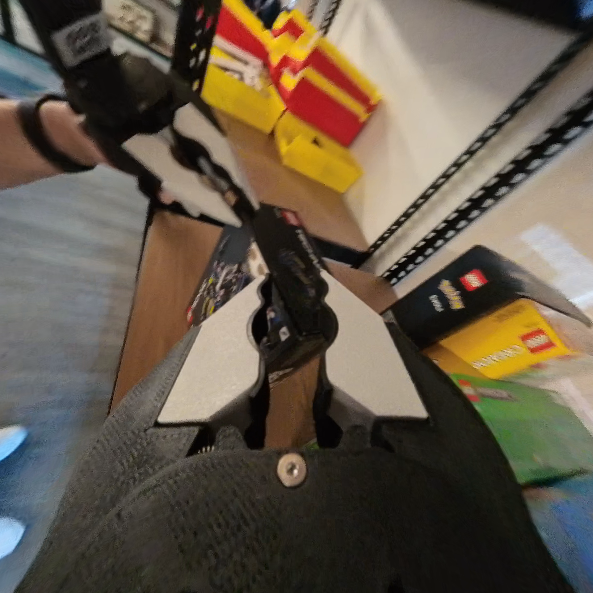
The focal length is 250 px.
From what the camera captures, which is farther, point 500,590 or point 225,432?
point 225,432

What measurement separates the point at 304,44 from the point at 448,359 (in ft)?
3.643

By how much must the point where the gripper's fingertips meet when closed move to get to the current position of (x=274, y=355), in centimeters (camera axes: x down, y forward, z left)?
(5.7, 2.9, 1.5)

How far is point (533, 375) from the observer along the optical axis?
0.933ft

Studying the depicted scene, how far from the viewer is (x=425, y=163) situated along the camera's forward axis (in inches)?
27.26

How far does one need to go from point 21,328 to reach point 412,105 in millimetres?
1855

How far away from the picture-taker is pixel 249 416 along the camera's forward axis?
0.072 m

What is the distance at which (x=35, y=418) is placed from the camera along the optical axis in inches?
40.46

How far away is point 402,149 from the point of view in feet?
2.518

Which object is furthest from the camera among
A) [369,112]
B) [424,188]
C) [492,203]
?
[369,112]

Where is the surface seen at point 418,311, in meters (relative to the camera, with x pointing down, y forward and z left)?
(0.021, 0.340, -0.167)

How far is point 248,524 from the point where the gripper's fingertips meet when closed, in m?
0.122

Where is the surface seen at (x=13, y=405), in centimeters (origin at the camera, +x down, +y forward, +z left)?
(44.6, 101.5, 115.4)

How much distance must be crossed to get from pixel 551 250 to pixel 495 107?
14.14 inches

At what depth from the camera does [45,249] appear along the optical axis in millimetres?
1432

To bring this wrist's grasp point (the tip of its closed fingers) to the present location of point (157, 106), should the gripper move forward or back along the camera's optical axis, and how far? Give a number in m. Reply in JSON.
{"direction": "forward", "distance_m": 0.045}

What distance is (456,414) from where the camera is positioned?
2.52 inches

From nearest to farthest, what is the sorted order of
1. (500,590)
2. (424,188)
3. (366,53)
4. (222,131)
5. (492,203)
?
1. (500,590)
2. (222,131)
3. (492,203)
4. (424,188)
5. (366,53)

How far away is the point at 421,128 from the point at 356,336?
879mm

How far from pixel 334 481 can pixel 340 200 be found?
3.148 feet

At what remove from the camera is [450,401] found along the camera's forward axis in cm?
6.7

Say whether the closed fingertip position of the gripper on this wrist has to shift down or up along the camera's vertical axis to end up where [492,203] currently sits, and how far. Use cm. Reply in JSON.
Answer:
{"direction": "up", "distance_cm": 18.5}

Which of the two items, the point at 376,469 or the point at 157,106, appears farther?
the point at 157,106

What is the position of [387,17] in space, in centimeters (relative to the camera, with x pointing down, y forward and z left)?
(-105.2, 93.8, -34.2)

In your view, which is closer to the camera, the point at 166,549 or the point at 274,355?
the point at 166,549

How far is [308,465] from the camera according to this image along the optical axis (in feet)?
0.168

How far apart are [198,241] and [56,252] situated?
1.607 m
